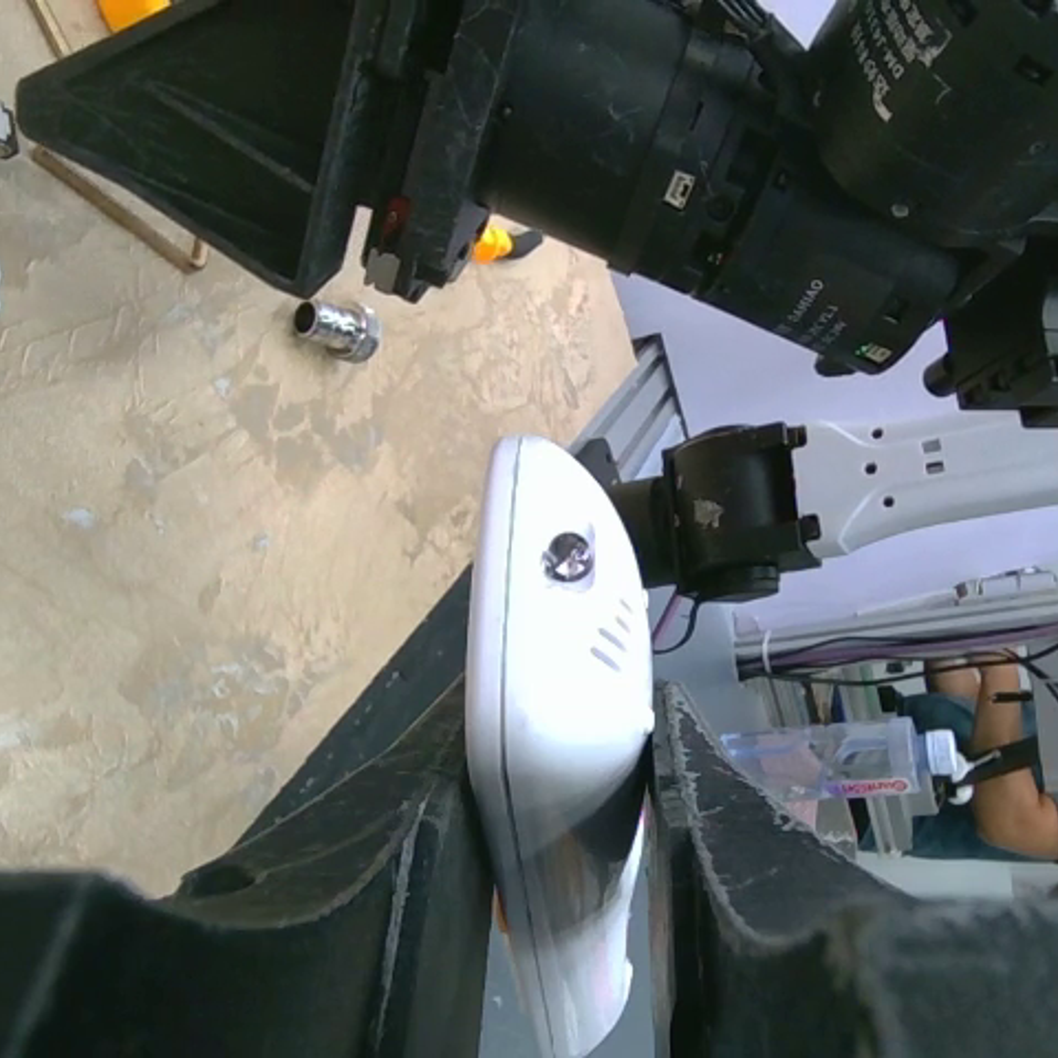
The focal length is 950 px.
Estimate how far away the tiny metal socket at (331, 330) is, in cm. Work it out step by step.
True span ≈ 3.2 cm
Edge pixels: (294, 327), (380, 336)
Span in the image = sqrt((380 - 294)^2 + (336 - 327)^2) = 86 px
Distance from the camera = focal length * true span / span in the image = 950 * 3.2 / 86 = 35.3 cm
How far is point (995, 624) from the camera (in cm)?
79.3
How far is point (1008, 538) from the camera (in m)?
0.80
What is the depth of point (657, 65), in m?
0.19
